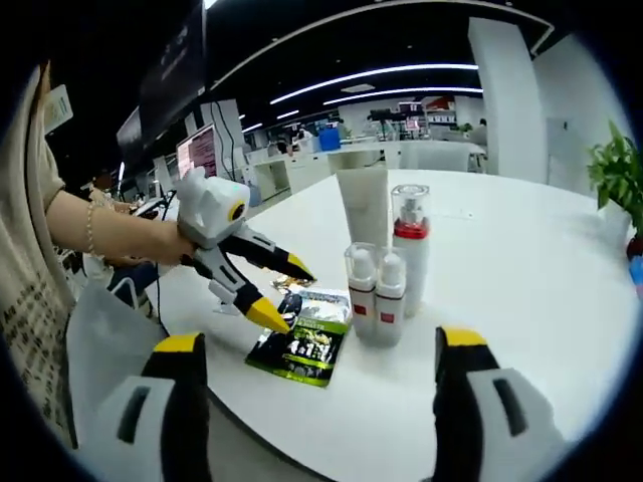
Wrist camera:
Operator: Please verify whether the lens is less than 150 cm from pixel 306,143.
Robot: no
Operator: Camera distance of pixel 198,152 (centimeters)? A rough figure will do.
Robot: 60
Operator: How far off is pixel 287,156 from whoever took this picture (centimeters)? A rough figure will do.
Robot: 309
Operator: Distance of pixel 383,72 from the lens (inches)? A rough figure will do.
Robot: 140
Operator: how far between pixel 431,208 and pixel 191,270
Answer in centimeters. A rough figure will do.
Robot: 68
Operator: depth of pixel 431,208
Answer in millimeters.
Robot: 532
